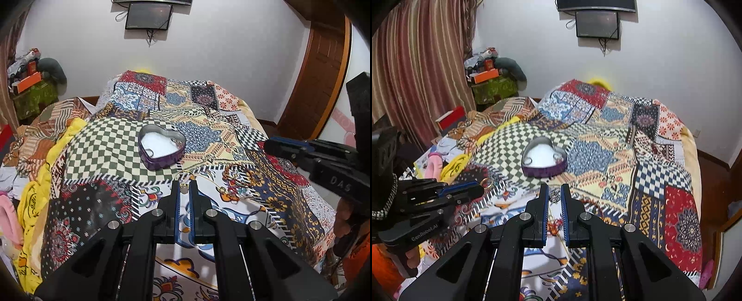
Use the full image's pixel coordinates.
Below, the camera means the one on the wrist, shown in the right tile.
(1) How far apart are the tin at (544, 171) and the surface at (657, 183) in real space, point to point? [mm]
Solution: ~263 mm
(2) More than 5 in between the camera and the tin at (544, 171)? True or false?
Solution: True
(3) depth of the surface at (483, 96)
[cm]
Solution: ~149.6 cm
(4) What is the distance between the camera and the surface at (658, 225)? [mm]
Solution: ~195 mm
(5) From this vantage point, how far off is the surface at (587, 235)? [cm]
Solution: ~6.7 cm
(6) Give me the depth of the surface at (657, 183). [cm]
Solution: ~26.6 cm
